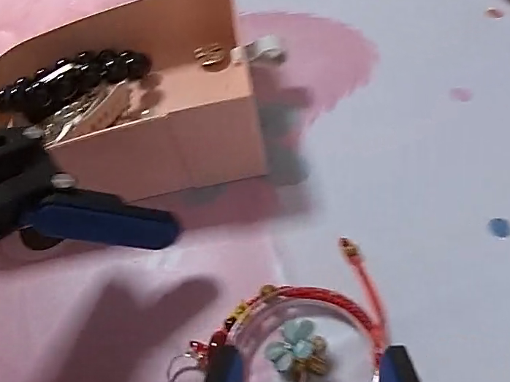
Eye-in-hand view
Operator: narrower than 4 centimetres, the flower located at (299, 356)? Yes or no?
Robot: yes
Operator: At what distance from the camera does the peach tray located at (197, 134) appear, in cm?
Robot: 18.1 centimetres
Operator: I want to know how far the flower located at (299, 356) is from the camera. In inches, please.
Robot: 6.3 inches
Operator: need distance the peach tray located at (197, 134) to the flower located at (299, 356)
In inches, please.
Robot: 3.9 inches
